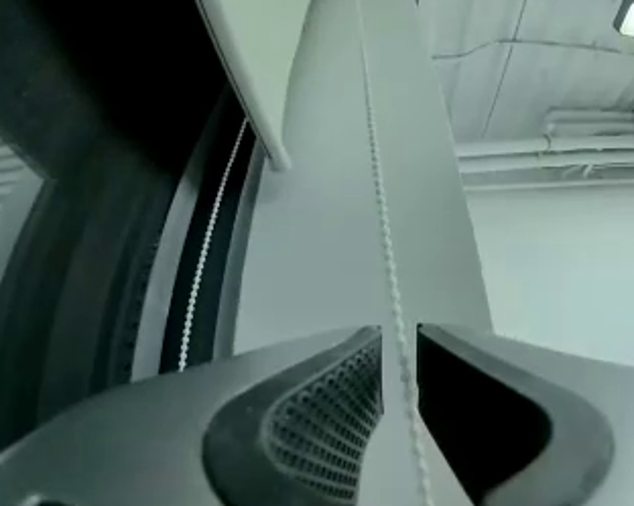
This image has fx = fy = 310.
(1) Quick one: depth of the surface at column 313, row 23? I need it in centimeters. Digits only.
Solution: 50.1
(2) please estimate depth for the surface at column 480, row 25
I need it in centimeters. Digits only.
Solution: 108.5
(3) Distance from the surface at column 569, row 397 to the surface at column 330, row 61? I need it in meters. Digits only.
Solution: 0.516
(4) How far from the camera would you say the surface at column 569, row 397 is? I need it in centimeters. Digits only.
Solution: 5.3
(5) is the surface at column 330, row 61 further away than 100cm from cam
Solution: No.
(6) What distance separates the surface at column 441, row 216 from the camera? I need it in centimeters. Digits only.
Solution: 29.7
